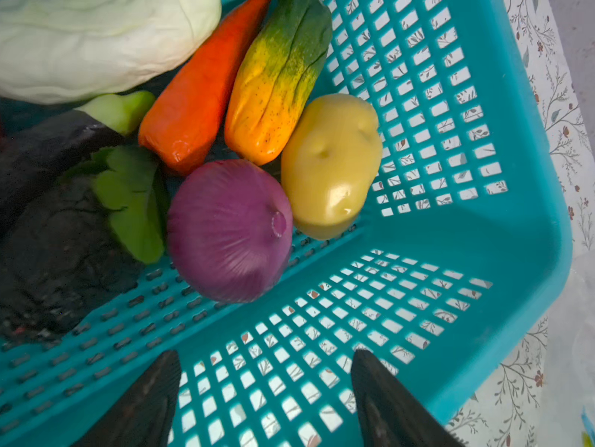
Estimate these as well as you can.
From the viewpoint of this shot, is the carrot at pixel [196, 97] under 200 mm away?
A) Yes B) No
Answer: A) Yes
From the viewpoint of this shot, is the onion at pixel [230, 232] under 50 mm away?
A) No B) Yes
Answer: A) No
From the viewpoint of this shot, is point [47, 295] under 160 mm away?
A) No B) Yes
Answer: B) Yes
From the viewpoint of this shot, is point [280, 161] under 340 mm away?
A) Yes B) No
Answer: A) Yes
From the viewpoint of this shot, is point [256, 144] under 60 mm away?
A) No B) Yes
Answer: A) No
From the viewpoint of this shot, is point [258, 30] under 90 mm away?
A) Yes B) No
Answer: B) No
Check which of point [322, 244] and point [477, 120] is farther from the camera.
A) point [322, 244] B) point [477, 120]
Answer: A) point [322, 244]
Report the depth value at point [95, 424].
A) 110 mm B) 28 mm C) 56 mm D) 14 mm
Answer: C) 56 mm
